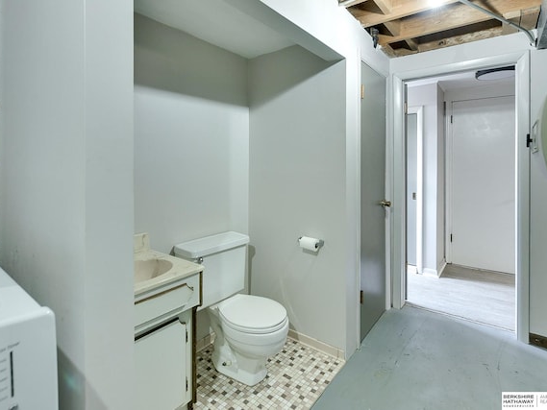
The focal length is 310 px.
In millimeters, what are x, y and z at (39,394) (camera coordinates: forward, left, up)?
(590, 452, -366)

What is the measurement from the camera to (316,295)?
2236 mm

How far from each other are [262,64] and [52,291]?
209cm

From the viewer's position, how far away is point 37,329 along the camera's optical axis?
585 millimetres

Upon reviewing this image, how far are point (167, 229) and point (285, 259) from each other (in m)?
0.91

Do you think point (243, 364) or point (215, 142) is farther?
point (215, 142)

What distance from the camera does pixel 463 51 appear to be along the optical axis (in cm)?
242

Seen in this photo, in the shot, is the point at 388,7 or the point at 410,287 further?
the point at 410,287

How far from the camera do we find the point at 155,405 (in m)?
1.38

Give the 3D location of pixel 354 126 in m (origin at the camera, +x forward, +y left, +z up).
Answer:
(2.10, -0.53, 0.52)

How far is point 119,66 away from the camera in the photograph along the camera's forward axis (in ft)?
2.85

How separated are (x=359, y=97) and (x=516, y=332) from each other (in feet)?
6.78

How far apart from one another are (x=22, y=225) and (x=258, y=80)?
1.89m

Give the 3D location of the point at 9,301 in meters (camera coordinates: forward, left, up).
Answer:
(0.63, 0.55, -0.20)

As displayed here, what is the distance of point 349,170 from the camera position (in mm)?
2060

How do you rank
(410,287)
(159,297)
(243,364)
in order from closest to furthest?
(159,297) < (243,364) < (410,287)

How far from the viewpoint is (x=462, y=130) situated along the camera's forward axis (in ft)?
13.1

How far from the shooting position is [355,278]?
7.18 ft

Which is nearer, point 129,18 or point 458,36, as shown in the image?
point 129,18

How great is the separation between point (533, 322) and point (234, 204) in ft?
7.56

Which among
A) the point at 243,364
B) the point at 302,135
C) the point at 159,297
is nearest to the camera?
the point at 159,297

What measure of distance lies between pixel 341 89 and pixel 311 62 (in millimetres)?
322

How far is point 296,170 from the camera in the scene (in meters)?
2.26
